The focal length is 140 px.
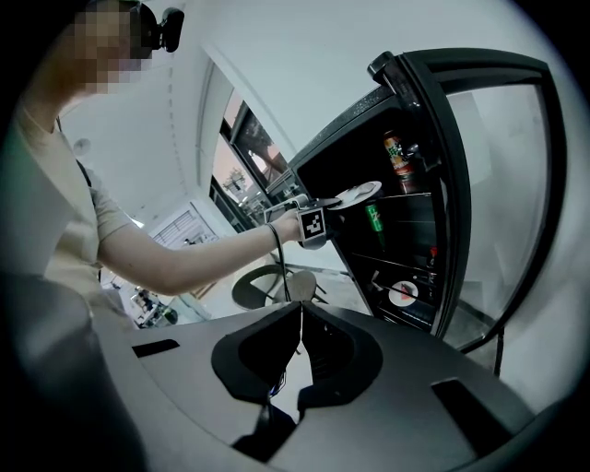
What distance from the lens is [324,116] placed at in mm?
514

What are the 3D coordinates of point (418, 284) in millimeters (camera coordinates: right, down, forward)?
(604, 258, 579)

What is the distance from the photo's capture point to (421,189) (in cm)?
27.8

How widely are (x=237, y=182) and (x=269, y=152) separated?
1.051 metres

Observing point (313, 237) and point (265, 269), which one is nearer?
point (313, 237)

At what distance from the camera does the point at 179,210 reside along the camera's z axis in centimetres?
364.5

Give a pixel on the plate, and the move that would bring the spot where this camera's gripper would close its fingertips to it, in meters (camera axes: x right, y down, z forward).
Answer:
(359,194), offset (0.153, -0.156, 0.229)

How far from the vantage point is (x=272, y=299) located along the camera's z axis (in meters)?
1.039

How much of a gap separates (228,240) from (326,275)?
4.604ft

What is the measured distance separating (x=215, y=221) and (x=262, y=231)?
4205 mm

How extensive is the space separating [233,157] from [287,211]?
73.77 inches

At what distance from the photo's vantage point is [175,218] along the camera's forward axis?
3.642 m

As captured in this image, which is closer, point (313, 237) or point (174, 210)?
point (313, 237)

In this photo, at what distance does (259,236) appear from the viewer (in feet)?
0.795

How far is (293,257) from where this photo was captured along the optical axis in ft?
6.065

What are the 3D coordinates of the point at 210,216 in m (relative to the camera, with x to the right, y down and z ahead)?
(-2.652, -0.544, 3.605)

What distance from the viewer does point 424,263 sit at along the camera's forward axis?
504mm

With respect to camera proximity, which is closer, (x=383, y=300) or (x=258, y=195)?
(x=383, y=300)
